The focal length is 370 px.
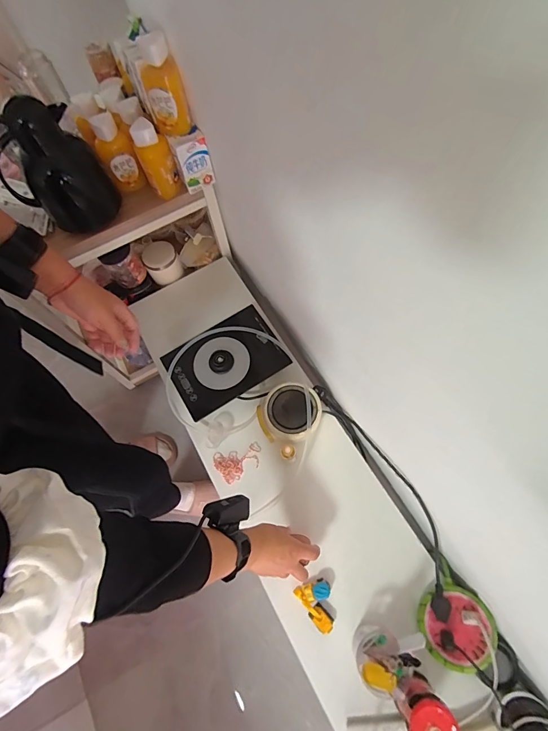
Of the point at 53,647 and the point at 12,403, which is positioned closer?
the point at 53,647

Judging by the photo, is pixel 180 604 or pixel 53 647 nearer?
pixel 53 647

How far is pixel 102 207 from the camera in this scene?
0.76 m

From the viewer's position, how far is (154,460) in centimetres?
75.3

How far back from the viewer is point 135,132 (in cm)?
70.9

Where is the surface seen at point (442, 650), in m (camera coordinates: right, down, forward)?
(0.276, 0.468, 0.600)

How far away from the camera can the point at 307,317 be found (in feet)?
2.32

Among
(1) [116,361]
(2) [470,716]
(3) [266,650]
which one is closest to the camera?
(2) [470,716]

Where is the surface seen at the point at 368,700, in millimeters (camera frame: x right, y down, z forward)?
(160, 567, 617)

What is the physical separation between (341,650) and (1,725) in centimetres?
92.2

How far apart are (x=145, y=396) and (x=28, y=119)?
876 millimetres

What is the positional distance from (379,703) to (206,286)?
979 millimetres

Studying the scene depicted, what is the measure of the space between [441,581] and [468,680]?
5.70 inches

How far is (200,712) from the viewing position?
971 millimetres

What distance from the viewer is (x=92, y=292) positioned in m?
0.50

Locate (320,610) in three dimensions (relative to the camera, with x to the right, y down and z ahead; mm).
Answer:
(84, 441, 659)

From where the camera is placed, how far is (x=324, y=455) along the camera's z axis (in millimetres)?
782

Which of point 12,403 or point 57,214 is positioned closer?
point 12,403

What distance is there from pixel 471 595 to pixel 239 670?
734 mm

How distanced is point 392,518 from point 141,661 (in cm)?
84.2

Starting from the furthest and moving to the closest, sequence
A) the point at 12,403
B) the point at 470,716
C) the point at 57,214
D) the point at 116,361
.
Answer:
1. the point at 116,361
2. the point at 57,214
3. the point at 470,716
4. the point at 12,403

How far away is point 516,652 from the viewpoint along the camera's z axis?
0.60 metres

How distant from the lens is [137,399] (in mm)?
1312
